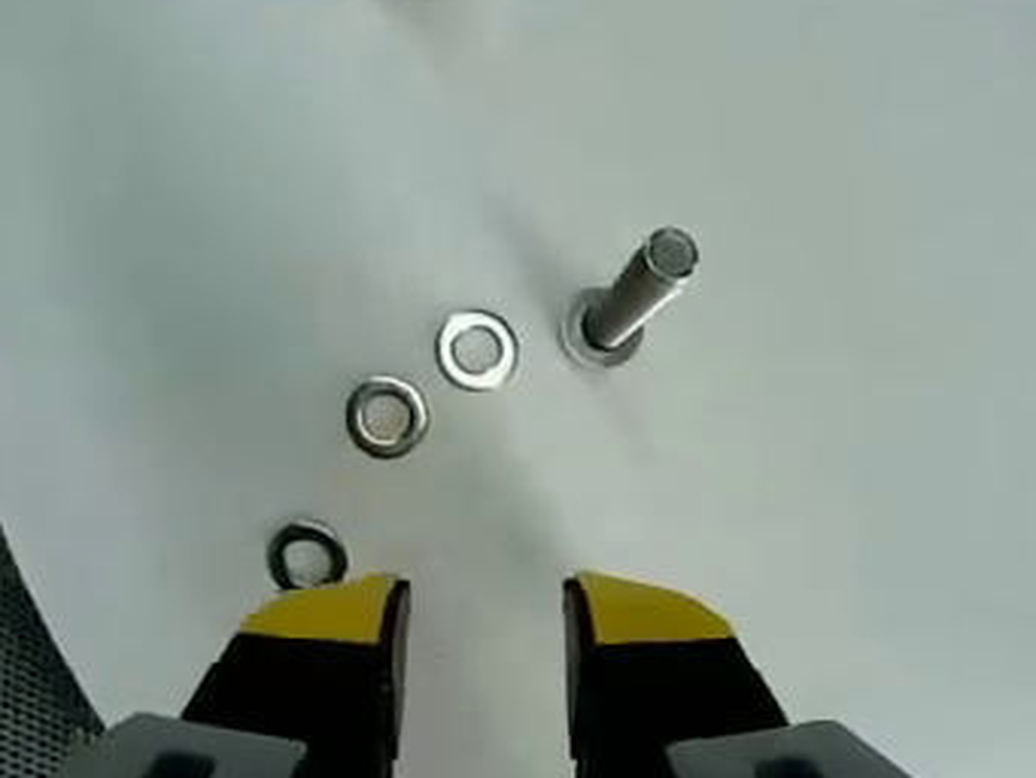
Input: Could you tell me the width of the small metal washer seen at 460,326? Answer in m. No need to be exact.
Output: 0.02 m
